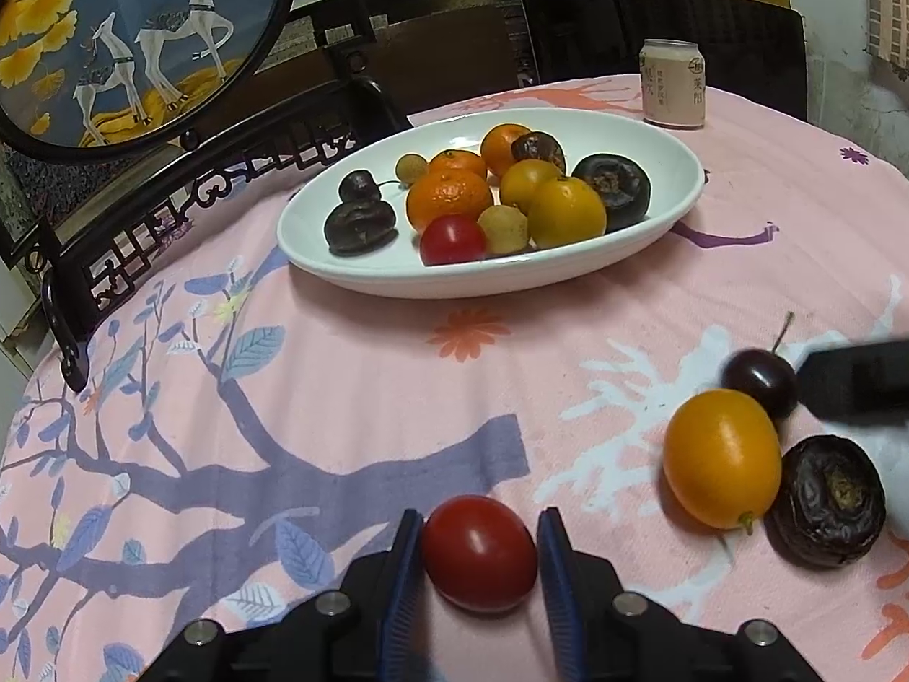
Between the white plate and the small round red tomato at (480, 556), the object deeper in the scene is the white plate.
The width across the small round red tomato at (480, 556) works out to 0.027 metres.
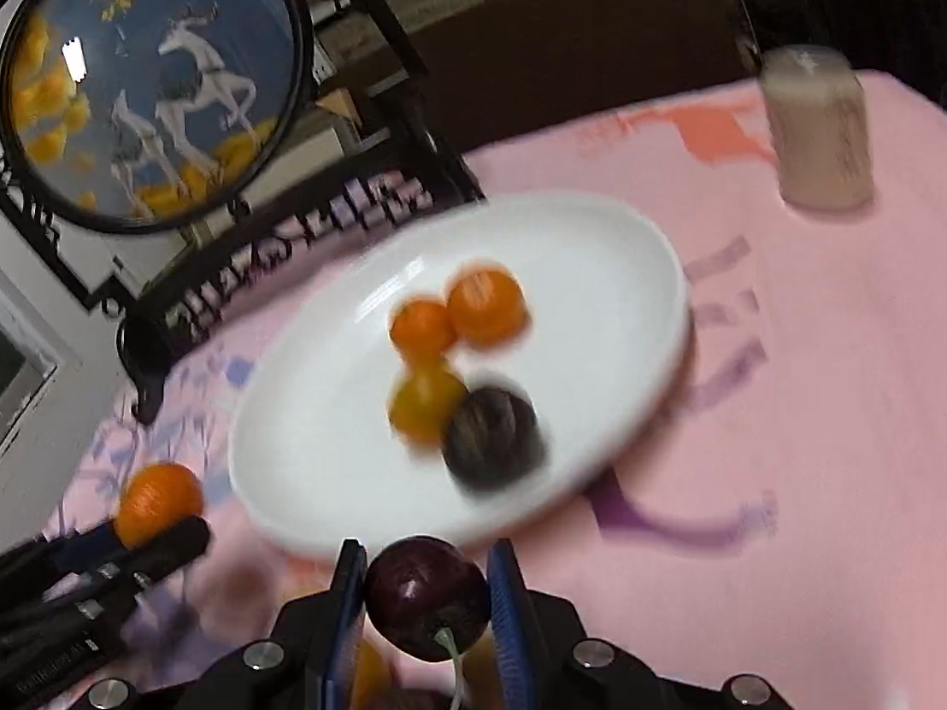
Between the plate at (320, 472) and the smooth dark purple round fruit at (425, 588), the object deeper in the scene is the plate.
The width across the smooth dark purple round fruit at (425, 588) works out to 0.030 metres.
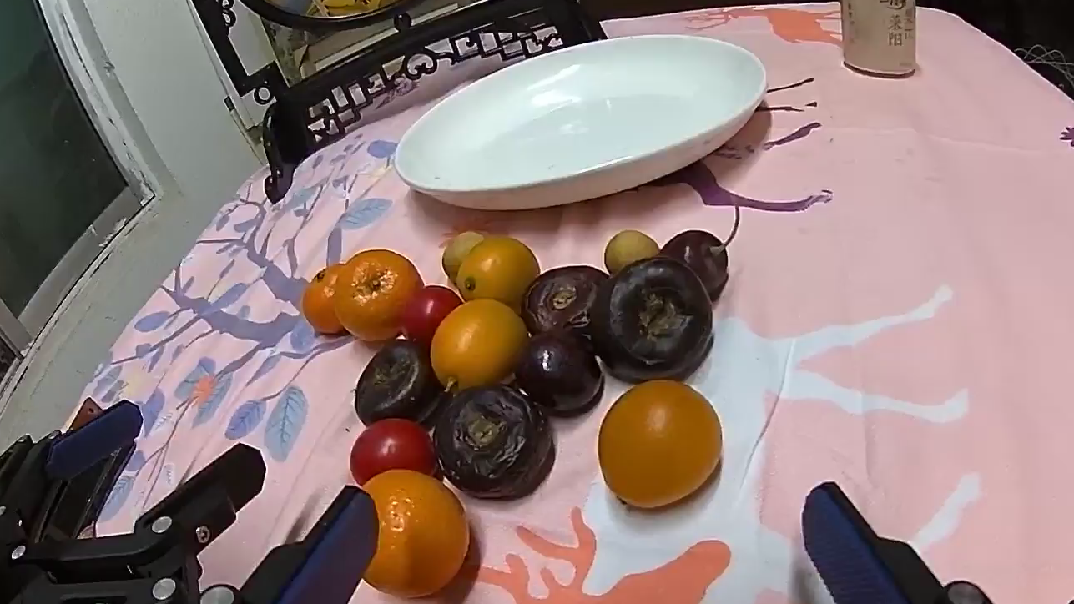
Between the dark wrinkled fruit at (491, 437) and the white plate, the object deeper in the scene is the white plate.
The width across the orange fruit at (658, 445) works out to 0.035 metres.
